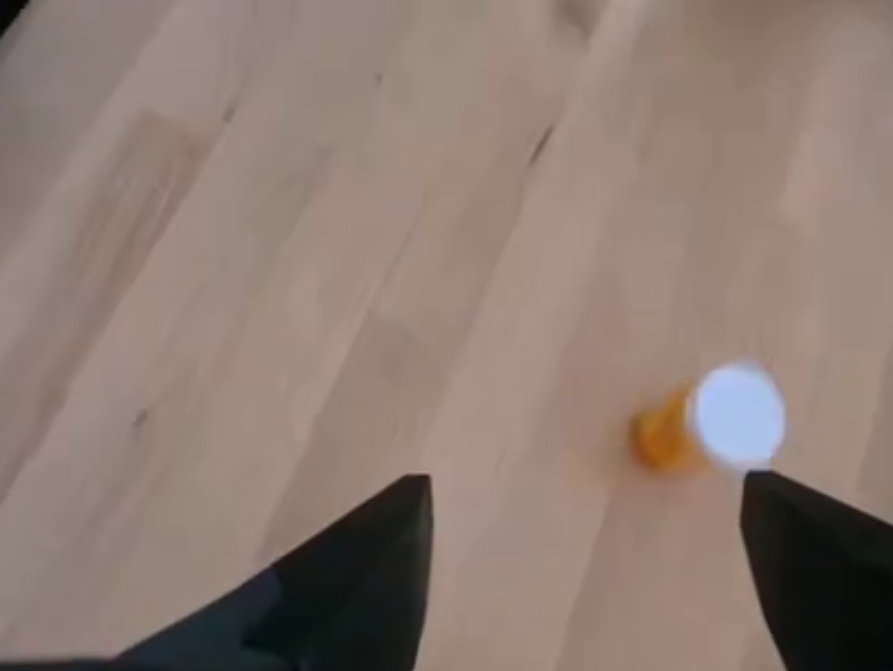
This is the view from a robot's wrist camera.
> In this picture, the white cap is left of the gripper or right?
Right.
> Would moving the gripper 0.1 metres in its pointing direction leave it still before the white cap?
Yes.
